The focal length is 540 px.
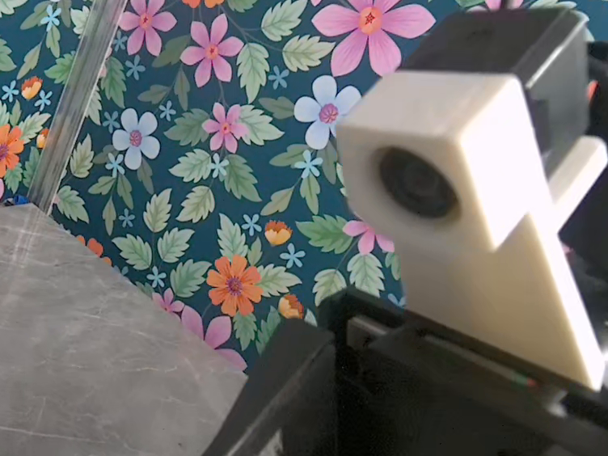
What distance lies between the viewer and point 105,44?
0.81 metres

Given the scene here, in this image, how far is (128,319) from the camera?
2.281 ft

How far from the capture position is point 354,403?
17.8 cm

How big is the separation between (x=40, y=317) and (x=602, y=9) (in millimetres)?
699

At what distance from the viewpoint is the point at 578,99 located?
133 mm

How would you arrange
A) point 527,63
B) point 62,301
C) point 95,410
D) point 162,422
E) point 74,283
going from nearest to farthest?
point 527,63
point 95,410
point 162,422
point 62,301
point 74,283

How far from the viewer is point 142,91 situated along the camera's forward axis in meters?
0.82

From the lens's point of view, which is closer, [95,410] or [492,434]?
[492,434]

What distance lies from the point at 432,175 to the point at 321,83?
0.64 meters

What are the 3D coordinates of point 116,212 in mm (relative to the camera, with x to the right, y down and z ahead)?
(-311, -24, 851)

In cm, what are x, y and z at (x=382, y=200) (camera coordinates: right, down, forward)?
(1.8, -0.6, 14.1)

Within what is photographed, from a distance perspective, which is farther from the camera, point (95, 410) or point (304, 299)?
point (304, 299)

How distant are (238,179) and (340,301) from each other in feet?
2.02

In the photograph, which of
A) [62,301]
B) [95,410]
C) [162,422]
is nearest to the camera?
[95,410]

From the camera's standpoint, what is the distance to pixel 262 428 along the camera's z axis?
14.9cm

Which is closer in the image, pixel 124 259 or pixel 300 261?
pixel 300 261

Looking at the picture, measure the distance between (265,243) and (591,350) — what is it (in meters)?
0.65

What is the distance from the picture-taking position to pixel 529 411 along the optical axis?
0.476 ft

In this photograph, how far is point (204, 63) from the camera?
2.573 ft

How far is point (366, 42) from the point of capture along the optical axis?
726 mm

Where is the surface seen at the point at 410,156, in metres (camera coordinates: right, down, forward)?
(0.021, -0.015, 0.127)

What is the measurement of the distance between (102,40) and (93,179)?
21.1 centimetres

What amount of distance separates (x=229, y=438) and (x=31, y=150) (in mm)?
800
